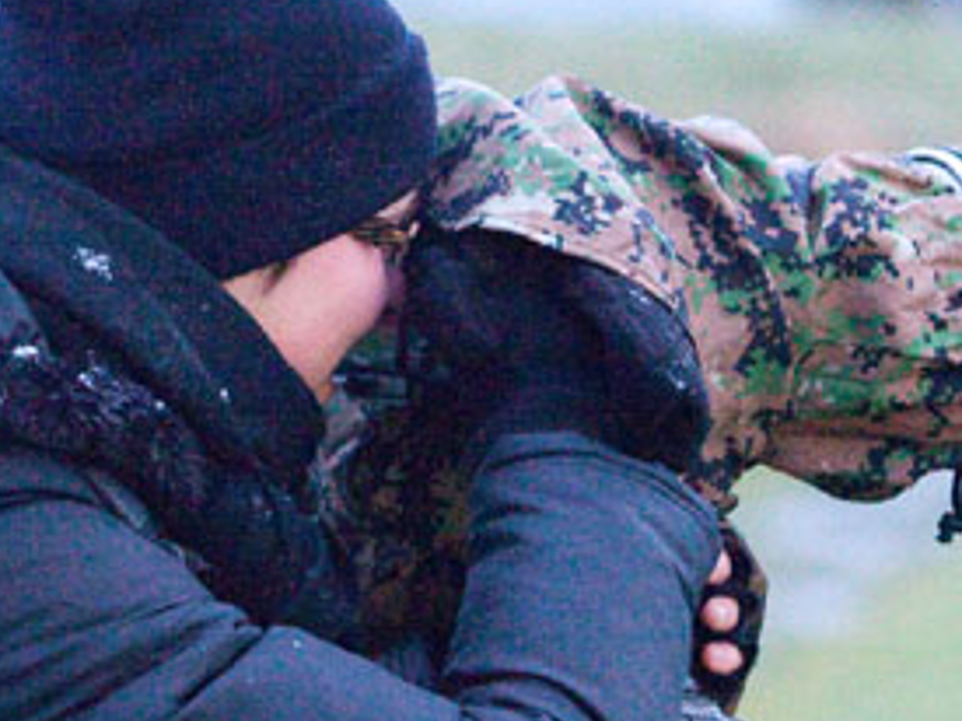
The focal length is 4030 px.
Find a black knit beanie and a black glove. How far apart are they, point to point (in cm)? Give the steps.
Black knit beanie: pixel (201, 71), depth ≈ 192.7 cm
Black glove: pixel (550, 348), depth ≈ 198.4 cm
Difference across the image ≈ 22.1 cm
Depth difference = 198.4 − 192.7 = 5.7 cm
Straight-line distance = √(difference across the image² + depth difference²) = √(22.1² + 5.7²) = 22.8 cm
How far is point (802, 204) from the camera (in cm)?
211.0
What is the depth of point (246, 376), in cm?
194.6
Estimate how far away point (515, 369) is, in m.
1.992
